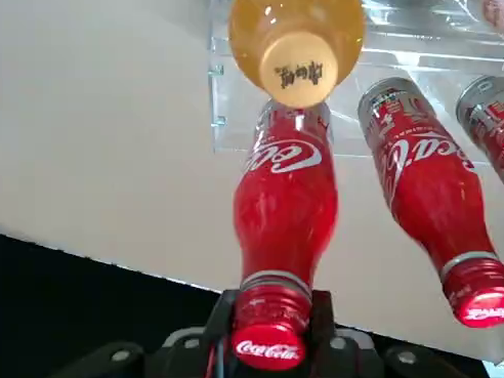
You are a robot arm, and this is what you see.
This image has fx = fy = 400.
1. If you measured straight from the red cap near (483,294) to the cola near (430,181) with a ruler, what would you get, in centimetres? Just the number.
6.3
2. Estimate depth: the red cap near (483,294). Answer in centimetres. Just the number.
15.9
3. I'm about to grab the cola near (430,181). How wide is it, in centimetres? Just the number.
4.5
